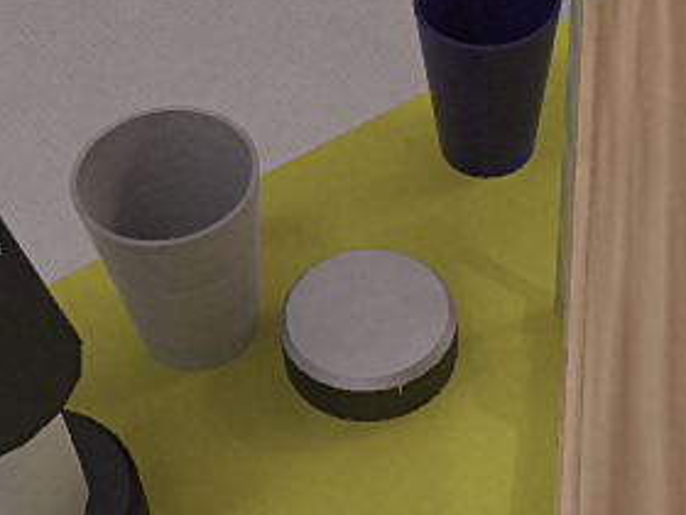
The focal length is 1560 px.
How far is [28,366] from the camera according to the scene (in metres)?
0.561

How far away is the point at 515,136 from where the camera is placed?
810mm

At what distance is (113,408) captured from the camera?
0.756 metres

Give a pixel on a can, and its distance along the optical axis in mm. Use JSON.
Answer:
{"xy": [368, 334], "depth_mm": 729}

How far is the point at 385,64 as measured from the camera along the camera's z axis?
213.5 centimetres

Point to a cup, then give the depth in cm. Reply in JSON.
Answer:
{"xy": [167, 197], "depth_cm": 76.2}

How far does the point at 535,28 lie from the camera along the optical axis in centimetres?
80.7
